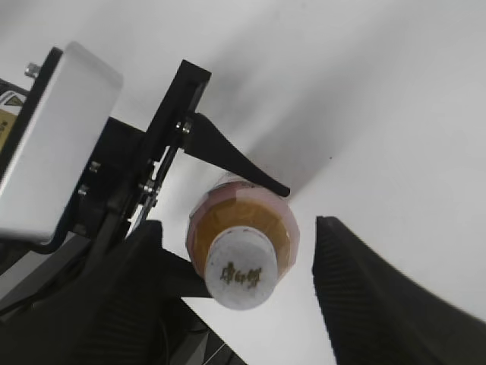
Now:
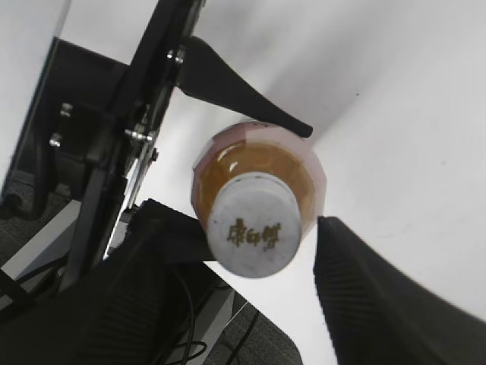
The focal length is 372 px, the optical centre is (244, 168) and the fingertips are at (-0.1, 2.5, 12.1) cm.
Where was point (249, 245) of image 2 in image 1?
[237, 284]
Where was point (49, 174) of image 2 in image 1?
[71, 217]
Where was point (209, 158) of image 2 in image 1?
[204, 210]
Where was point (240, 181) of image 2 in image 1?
[231, 233]
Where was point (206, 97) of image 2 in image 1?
[205, 160]
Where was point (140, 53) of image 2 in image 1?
[155, 123]
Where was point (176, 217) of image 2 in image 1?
[170, 258]
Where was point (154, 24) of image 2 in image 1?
[167, 101]
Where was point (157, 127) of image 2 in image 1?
[162, 180]
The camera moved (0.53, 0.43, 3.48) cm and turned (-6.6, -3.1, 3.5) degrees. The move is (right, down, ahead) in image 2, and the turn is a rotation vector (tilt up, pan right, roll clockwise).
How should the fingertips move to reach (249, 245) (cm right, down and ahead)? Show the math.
In image 1: (237, 284)
Lens distortion: small, but the shift is too small to rely on once the turn is undone
Depth by eye: about 10.4 cm
Right of the camera = (x - centre x) * depth / focal length = (249 - 244) * 10.4 / 372 = 0.1 cm
Down from the camera = (y - centre y) * depth / focal length = (245 - 168) * 10.4 / 372 = 2.2 cm
From the fingertips = (right, down, depth) - fingertips = (0.1, 2.2, 10.4) - (-0.1, 2.5, 12.1) = (0.2, -0.3, -1.7) cm
Would closing now pinch that exact spot? maybe
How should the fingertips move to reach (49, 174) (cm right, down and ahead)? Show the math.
In image 1: (71, 217)
Lens distortion: small
With the camera's turn undone = (71, 217) rotated by (6.6, 3.1, -3.5) degrees = (98, 183)
Parallax in x = 98 - 49 = 49 px
Pixels from centre = 98 - 244 = -146 px
Depth = (focal length * move right - pixels from centre * move ahead) / parallax = (372 * 0.53 - (-146) * 3.48) / 49 = (197.16 - (-508.08)) / 49 = 705.24 / 49 = 14.4 cm
Right of the camera = (x - centre x) * depth / focal length = (49 - 244) * 14.4 / 372 = -7.5 cm
Down from the camera = (y - centre y) * depth / focal length = (174 - 168) * 14.4 / 372 = 0.2 cm
From the fingertips = (right, down, depth) - fingertips = (-7.5, 0.2, 14.4) - (-0.1, 2.5, 12.1) = (-7.4, -2.3, 2.3) cm
Would closing now pinch that exact spot? no
